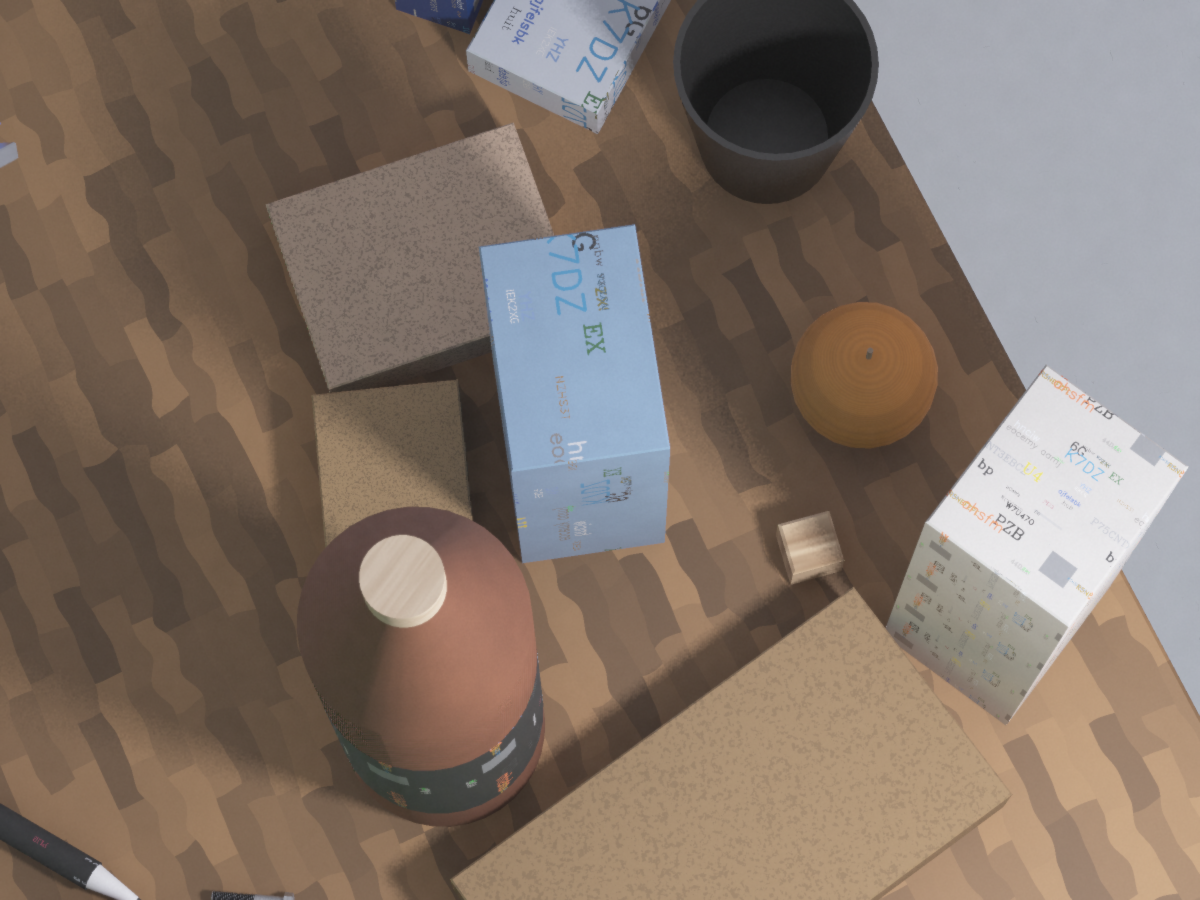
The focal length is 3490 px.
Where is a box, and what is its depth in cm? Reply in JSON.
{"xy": [406, 257], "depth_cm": 155.1}
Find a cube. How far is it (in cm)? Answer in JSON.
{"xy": [809, 547], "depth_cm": 152.2}
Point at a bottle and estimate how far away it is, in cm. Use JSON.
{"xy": [426, 663], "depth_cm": 125.9}
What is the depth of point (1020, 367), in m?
2.248
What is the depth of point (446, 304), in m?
1.545
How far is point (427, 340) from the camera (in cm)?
154.1
